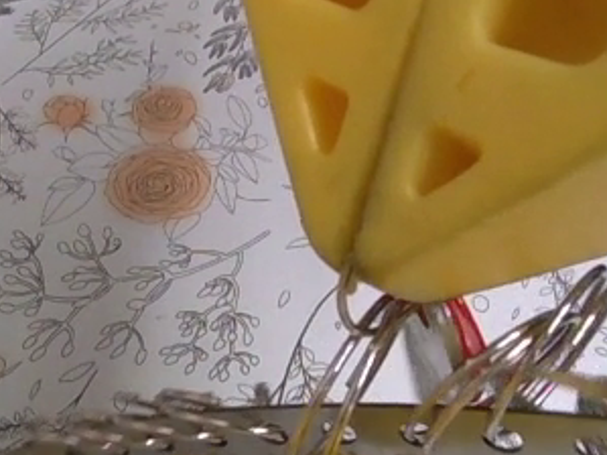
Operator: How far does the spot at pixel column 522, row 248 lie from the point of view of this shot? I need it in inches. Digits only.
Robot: 2.6
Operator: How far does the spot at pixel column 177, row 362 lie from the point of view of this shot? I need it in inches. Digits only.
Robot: 9.6
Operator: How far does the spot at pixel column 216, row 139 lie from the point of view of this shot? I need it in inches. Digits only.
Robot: 12.1
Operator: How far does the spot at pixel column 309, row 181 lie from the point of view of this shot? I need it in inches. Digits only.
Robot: 2.8
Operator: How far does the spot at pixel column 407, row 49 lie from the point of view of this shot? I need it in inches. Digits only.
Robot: 2.5
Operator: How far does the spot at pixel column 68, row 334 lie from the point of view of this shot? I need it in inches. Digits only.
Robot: 9.7
